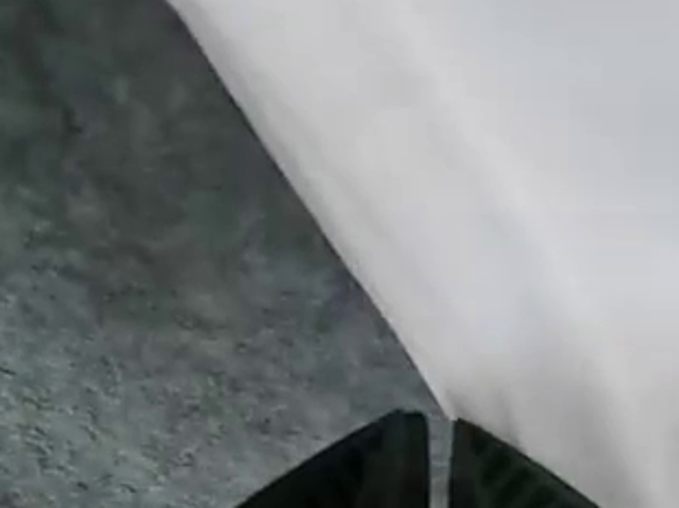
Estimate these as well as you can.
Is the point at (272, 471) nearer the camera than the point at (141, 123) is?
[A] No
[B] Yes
[A] No

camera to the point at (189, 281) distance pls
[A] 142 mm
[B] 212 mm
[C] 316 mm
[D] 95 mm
[A] 142 mm

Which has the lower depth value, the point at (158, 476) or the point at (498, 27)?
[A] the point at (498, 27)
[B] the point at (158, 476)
[A] the point at (498, 27)

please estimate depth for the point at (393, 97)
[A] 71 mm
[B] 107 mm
[B] 107 mm

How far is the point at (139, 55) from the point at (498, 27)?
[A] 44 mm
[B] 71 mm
[A] 44 mm

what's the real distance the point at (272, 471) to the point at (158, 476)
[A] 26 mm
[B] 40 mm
[A] 26 mm

